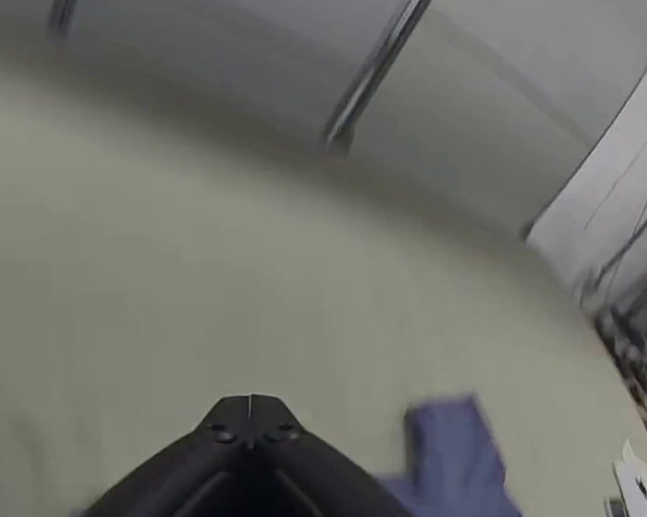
Question: Which is at less depth: the spot at (607, 236) or the spot at (103, 192)? Tell me briefly.
Answer: The spot at (103, 192) is closer.

Question: What's the distance to the spot at (571, 229) from the camera position? (in inches) Tell me briefly.
Answer: Close to 93.7 in.

Question: in the picture how much farther away the spot at (540, 127) is than the spot at (408, 256)
(in inches) Tell me briefly.
Answer: Roughly 37.2 in.

Question: Compute the depth of the spot at (602, 350) in camera coordinates. (in inches) Tell me briefly.
Answer: About 45.8 in.

Question: What's the z-distance of the spot at (182, 405) from the camera? (in inches) Tell me briefly.
Answer: Somewhere near 13.9 in.

